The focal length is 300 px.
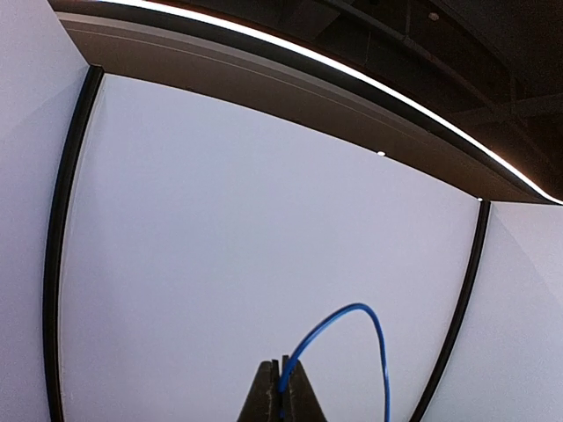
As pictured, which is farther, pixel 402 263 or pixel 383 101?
pixel 383 101

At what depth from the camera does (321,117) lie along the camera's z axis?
8.661ft

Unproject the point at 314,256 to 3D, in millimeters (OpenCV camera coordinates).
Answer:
(95, 105, 709)

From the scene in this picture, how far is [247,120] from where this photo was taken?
635 mm

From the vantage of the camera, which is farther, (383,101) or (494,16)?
(383,101)

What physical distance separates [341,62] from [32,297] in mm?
2426

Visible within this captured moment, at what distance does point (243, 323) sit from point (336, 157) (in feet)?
1.475

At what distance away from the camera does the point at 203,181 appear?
61.7 centimetres

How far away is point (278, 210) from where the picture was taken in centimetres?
67.2

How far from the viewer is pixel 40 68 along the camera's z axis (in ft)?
1.056

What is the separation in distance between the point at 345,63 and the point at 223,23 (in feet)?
3.310

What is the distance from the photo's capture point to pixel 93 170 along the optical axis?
0.544 m

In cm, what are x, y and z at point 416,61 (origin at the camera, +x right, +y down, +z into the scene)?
(134.8, -143.2, 240.0)

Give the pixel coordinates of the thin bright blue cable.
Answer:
[380,334]

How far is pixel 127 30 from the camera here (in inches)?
76.33

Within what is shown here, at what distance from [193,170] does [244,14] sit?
224.8 cm

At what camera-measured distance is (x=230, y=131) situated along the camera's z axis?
0.626 metres

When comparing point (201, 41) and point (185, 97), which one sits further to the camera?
point (201, 41)
